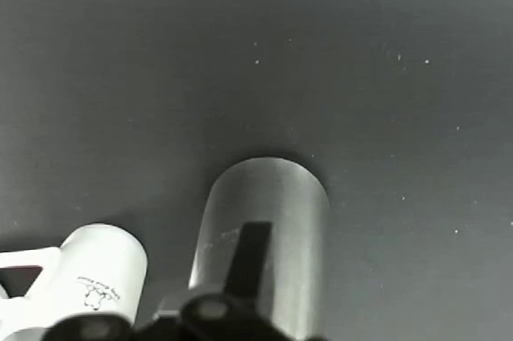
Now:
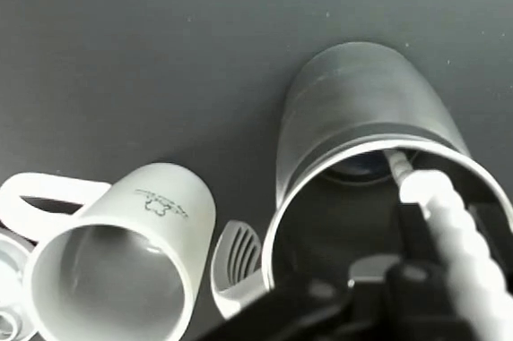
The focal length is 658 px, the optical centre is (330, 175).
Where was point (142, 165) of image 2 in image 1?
[86, 224]
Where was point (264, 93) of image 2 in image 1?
[192, 180]
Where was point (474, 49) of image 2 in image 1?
[370, 164]
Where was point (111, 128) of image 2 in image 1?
[61, 195]
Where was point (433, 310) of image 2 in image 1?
on the gripper
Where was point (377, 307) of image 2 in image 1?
on the gripper
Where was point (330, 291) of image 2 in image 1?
on the gripper
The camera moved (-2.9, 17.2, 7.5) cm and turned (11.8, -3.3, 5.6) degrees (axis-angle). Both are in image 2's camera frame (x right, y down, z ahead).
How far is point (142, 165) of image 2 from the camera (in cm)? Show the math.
In image 1: (86, 224)
Lens distortion: small
Corrected for the turn = (86, 224) rotated by (-11.8, 3.3, -5.6) degrees = (132, 385)
Parallax in y = 385 - 165 = 220 px
Pixels from centre = 385 - 175 = 210 px
Depth = (focal length * move down - pixels from centre * move ahead) / parallax = (658 * 17.2 - 210 * 7.5) / 220 = (11317.6 - 1575) / 220 = 9742.6 / 220 = 44.3 cm
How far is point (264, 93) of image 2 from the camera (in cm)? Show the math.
In image 1: (192, 180)
Lens distortion: small
Corrected for the turn = (192, 180) rotated by (-11.8, 3.3, -5.6) degrees = (236, 329)
Parallax in y = 329 - 93 = 236 px
Pixels from centre = 329 - 175 = 154 px
Depth = (focal length * move down - pixels from centre * move ahead) / parallax = (658 * 17.2 - 154 * 7.5) / 236 = (11317.6 - 1155) / 236 = 10162.6 / 236 = 43.1 cm
